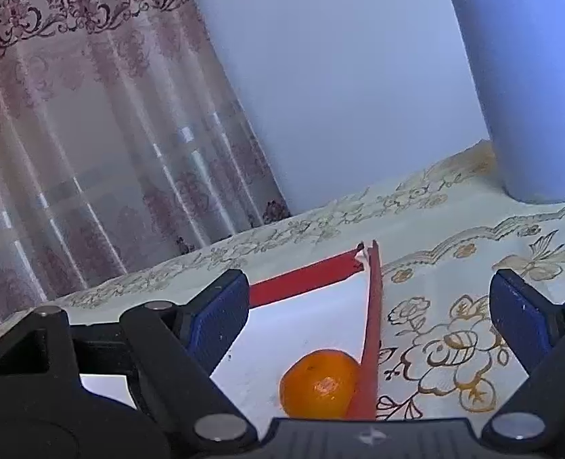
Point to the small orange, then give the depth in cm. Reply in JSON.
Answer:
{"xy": [319, 384], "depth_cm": 24.7}

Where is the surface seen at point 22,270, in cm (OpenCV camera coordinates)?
(-57.4, 10.6, 101.2)

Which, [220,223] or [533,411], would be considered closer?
[533,411]

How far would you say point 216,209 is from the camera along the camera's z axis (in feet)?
4.579

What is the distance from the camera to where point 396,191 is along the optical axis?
23.20 inches

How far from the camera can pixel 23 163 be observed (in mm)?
1066

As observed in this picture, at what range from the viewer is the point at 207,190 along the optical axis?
4.528 feet

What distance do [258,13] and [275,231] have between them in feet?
2.593

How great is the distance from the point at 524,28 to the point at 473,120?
0.729 meters

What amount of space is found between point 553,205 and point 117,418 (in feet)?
1.281

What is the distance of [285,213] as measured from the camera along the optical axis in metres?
1.490

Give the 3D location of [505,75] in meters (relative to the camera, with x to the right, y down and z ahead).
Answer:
(0.175, -0.120, 0.361)

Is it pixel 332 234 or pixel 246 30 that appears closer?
pixel 332 234

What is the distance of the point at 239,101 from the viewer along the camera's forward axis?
1.410m

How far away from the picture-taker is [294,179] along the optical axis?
4.650 feet

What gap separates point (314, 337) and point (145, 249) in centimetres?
92.2

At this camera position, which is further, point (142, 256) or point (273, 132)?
point (273, 132)

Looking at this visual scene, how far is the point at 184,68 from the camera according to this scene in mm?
1350
